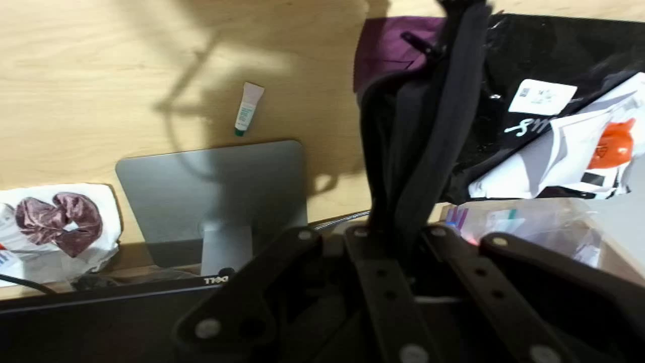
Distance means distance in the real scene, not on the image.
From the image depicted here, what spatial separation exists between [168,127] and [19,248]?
286mm

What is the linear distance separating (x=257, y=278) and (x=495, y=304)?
6.1cm

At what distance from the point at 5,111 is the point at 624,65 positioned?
0.773 m

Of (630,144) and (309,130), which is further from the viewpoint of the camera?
(630,144)

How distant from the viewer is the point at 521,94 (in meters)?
0.479

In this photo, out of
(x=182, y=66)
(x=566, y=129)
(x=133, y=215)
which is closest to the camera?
(x=182, y=66)

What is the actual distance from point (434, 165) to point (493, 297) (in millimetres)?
45

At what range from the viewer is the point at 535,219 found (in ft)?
2.190

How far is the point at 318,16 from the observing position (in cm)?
41.8

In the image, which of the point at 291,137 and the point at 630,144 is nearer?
the point at 291,137

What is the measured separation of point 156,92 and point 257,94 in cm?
11.7

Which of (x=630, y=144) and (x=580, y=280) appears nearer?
(x=580, y=280)

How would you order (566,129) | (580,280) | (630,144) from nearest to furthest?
(580,280) < (566,129) < (630,144)

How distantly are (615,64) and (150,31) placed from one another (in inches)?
22.93

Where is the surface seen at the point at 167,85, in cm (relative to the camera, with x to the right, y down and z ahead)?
(-18.4, -11.4, 43.4)

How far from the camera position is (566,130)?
1.501ft

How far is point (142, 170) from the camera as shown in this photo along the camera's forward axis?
487 millimetres

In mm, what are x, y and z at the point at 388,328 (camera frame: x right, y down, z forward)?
(13, 30, 76)

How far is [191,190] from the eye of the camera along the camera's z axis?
51.6 cm

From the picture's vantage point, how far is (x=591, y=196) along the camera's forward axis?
2.111ft

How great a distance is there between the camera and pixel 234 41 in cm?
41.8

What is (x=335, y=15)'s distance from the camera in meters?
0.421

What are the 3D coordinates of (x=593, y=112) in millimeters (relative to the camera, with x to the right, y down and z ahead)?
(339, -88, 466)
